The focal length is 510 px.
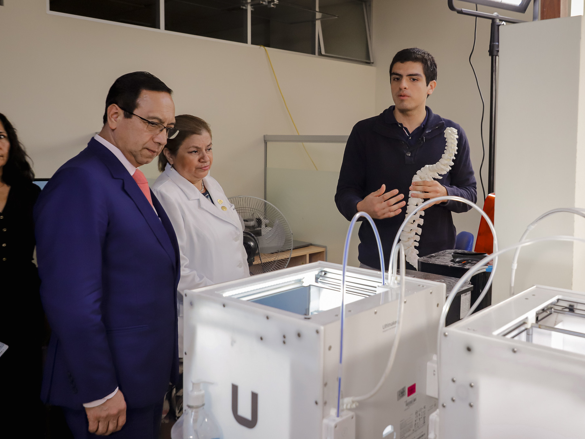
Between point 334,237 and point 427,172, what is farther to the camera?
point 334,237

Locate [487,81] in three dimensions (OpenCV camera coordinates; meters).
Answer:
(1.54, -1.09, 3.99)

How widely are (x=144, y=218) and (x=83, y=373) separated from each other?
34 cm

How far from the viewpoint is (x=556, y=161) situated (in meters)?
1.14

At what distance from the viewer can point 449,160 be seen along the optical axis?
1.70m

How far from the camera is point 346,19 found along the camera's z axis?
15.0 feet

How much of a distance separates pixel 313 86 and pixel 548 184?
3.19 meters

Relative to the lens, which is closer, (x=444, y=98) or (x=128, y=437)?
(x=128, y=437)

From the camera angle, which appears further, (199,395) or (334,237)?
(334,237)

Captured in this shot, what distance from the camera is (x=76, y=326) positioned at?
1007 millimetres

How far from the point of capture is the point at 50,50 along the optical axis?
275cm

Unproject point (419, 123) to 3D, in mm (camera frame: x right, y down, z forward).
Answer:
(446, -335, 1777)

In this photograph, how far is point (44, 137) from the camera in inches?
109

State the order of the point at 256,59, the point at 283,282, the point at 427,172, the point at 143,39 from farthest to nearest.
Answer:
the point at 256,59 > the point at 143,39 > the point at 427,172 > the point at 283,282

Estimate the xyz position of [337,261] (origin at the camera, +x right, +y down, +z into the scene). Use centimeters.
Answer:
(30, 28, 339)

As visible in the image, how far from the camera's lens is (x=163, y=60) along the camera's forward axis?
3219 mm

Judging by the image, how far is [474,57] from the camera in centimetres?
405

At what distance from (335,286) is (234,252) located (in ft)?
2.46

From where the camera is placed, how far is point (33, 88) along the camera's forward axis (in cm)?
271

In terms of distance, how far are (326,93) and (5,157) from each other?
2809mm

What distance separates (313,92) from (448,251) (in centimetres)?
282

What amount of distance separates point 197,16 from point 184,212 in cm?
231

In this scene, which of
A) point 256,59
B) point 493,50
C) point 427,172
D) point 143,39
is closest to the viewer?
point 427,172
